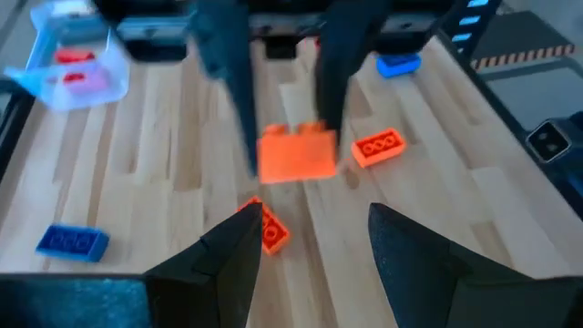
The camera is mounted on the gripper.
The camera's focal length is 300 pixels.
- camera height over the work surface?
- around 33.7cm
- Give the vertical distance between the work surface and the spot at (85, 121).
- around 0.0cm
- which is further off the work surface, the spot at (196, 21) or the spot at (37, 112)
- the spot at (196, 21)
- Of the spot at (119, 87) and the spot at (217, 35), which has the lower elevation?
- the spot at (119, 87)
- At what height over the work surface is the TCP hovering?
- around 23.5cm
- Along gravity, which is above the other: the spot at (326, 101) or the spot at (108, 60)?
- the spot at (326, 101)
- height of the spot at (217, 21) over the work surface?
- around 26.3cm
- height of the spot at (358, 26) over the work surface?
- around 25.6cm
